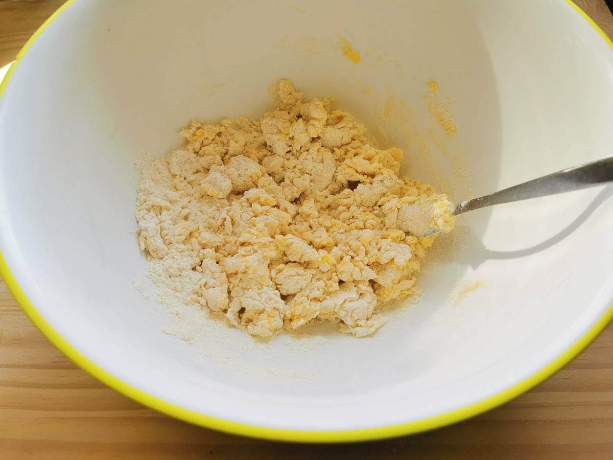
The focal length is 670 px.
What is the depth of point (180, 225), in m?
0.295
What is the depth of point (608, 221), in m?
0.234
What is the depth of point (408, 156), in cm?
33.6
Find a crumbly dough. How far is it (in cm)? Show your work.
Position in the image: (285, 217)
Edge pixels: (138, 203), (447, 230)
Size in pixels = √((447 - 138)² + (230 - 203)²) = 310 px
True size ≈ 14.0 cm
Distance from the camera = focal length · true size / size in pixels = 670 · 14.0 / 310 = 30.3 cm
